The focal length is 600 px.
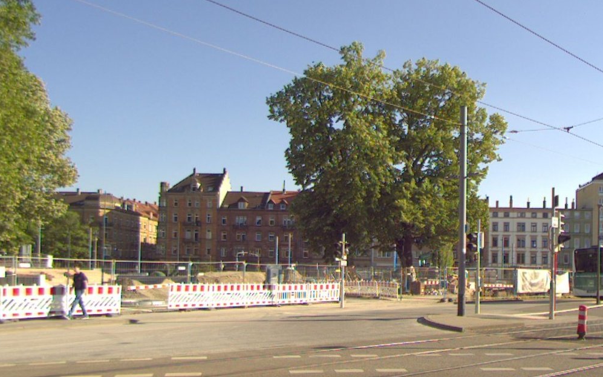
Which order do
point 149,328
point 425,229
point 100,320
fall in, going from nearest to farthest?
point 149,328
point 100,320
point 425,229

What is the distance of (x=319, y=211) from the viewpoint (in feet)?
169

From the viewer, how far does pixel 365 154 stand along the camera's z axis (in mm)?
53284

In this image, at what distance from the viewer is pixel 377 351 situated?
10664 mm

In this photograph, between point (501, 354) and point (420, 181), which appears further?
point (420, 181)

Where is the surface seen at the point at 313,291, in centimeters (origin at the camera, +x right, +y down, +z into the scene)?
(79, 620, 3711)

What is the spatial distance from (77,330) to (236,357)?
23.8 ft

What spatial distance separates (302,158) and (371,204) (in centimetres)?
723

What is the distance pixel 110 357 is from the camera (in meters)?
10.0

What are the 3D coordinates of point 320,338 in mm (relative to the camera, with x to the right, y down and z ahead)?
(408, 3135, 12830)

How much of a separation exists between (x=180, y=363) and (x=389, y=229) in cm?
4301

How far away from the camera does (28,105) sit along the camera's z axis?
36.1 m

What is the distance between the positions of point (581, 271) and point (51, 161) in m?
34.0

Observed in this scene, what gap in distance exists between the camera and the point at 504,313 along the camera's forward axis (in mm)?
19690

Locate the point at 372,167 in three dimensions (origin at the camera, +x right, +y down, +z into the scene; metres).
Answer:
(6.35, -1.74, 52.73)

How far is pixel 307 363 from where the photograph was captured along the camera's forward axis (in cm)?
940

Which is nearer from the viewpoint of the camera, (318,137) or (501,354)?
(501,354)

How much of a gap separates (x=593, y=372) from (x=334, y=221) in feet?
142

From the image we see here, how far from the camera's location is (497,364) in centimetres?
913

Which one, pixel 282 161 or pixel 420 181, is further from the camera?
pixel 282 161

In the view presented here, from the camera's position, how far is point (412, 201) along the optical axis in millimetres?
47821

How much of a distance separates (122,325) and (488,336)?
9.97 m

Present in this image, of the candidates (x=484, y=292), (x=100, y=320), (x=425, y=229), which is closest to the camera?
(x=100, y=320)
